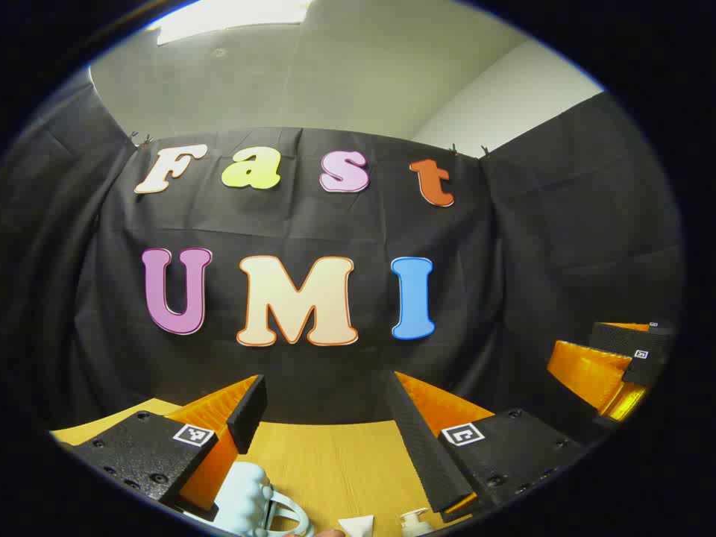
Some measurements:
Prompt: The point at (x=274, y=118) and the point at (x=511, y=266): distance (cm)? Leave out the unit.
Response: 239.4

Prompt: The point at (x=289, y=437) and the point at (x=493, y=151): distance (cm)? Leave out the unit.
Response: 152.0

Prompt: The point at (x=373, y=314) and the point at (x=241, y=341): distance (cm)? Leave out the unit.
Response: 39.7

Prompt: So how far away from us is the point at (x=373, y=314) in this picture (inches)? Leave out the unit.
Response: 27.1

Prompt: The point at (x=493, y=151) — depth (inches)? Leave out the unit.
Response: 36.0

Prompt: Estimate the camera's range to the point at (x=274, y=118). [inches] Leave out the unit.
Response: 71.5

